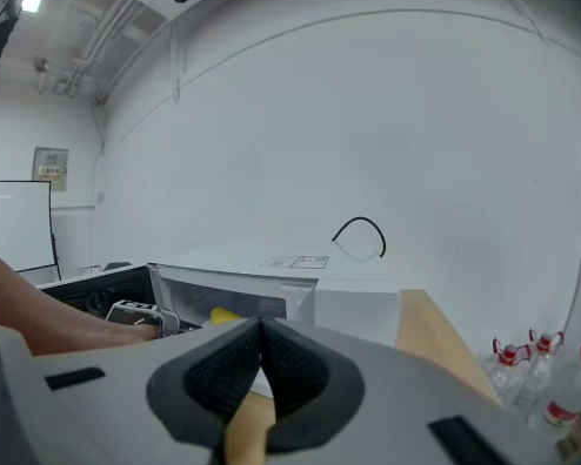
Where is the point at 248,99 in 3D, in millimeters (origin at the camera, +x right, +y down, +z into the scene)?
(-190, -667, 737)

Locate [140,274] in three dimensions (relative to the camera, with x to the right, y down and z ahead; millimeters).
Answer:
(-275, 81, 256)

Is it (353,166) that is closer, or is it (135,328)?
(135,328)

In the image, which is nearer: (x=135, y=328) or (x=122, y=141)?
(x=135, y=328)

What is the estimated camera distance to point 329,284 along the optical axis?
16.7cm

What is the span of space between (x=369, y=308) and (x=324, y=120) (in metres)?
0.736

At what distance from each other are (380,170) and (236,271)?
63.9 cm

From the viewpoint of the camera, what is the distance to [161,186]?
0.975m

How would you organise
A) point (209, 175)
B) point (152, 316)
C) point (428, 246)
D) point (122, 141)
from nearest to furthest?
point (152, 316) < point (428, 246) < point (209, 175) < point (122, 141)

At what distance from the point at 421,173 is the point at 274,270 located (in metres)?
0.679

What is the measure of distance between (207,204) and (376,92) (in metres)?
0.950

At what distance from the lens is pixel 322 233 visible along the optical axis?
0.716m

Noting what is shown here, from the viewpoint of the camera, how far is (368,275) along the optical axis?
0.186m

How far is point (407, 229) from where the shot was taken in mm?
620

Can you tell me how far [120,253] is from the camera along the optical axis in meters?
1.274

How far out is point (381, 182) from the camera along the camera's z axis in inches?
24.76

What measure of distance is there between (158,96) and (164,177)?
725mm

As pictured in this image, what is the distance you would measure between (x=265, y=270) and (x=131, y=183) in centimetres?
163.0

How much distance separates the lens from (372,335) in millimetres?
148

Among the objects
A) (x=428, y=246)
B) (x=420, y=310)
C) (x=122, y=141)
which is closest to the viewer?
(x=420, y=310)

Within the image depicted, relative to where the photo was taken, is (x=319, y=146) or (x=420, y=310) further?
(x=319, y=146)

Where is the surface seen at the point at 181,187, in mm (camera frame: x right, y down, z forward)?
(-644, -272, 917)

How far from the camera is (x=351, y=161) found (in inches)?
25.64
